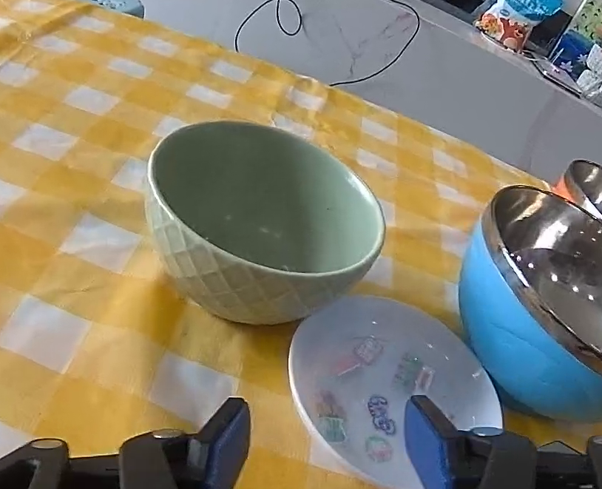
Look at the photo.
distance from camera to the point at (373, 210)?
0.230 metres
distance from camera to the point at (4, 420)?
0.158 metres
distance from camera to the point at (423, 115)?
1.483 metres
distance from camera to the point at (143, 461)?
0.087 metres
